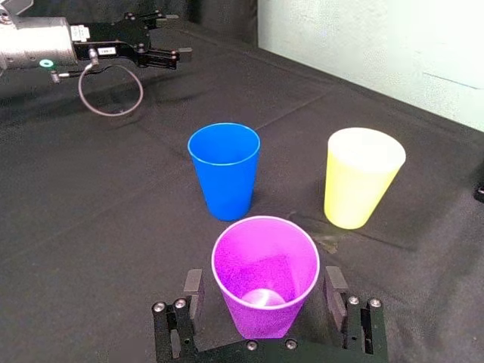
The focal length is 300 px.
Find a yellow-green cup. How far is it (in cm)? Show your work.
Location: (365, 158)
Opposite edges: (326, 215), (378, 131)
Size in the image = sqrt((378 - 326)^2 + (215 - 131)^2) = 99 px
Actual size ≈ 9.3 cm
Depth = focal length * actual size / size in the image = 300 * 9.3 / 99 = 28.2 cm
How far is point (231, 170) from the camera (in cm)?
24.5
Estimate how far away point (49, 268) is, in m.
0.26
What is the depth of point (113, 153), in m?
0.39
